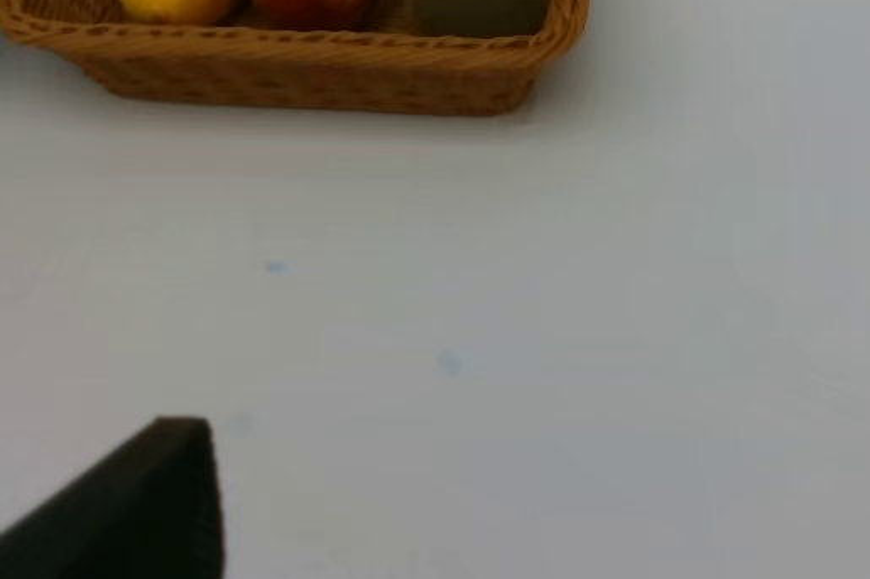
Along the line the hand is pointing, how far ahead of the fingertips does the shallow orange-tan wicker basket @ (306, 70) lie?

40.2 cm

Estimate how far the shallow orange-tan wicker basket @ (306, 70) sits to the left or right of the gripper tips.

left: 11.9 cm

